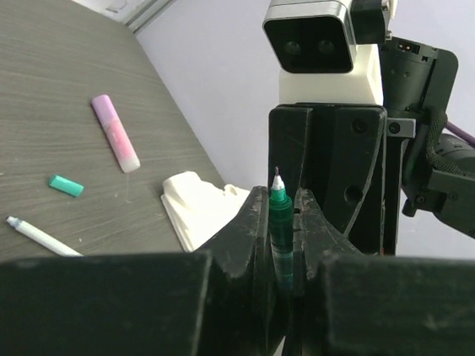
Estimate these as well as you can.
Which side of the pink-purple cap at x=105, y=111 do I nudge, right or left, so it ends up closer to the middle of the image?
Left

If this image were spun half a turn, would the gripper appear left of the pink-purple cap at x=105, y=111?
Yes

